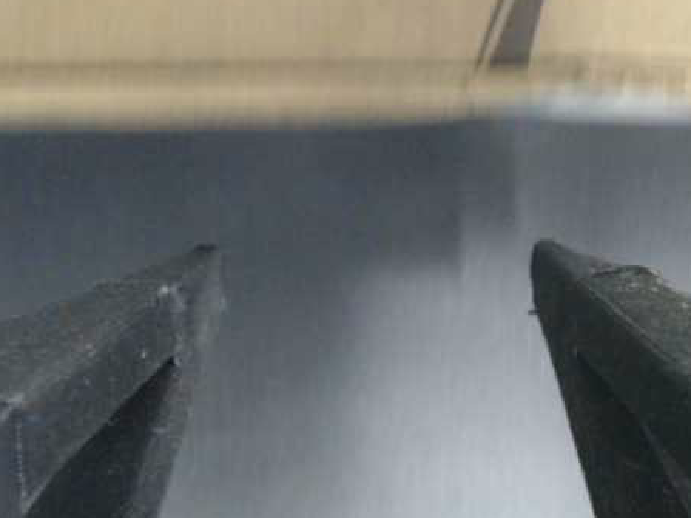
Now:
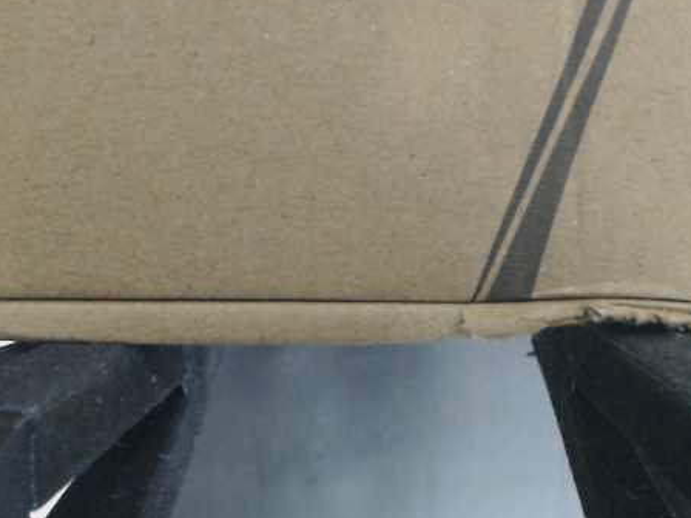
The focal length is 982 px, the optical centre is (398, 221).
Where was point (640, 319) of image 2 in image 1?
moved
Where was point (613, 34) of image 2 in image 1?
out of view
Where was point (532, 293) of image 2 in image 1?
moved
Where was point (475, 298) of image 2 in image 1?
moved
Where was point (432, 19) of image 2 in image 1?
out of view
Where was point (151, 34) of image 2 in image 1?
out of view
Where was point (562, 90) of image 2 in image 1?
out of view
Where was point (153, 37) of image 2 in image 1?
out of view
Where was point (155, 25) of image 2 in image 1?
out of view
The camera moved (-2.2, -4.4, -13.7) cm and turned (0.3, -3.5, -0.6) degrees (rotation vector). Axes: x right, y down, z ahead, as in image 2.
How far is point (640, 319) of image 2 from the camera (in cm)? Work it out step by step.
Same point in image 1: it moved, so can't triangulate
Depth by eye: about 11.5 cm
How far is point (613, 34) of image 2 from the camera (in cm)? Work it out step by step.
Same point in image 1: out of view, so can't triangulate
Depth by eye: about 11.9 cm
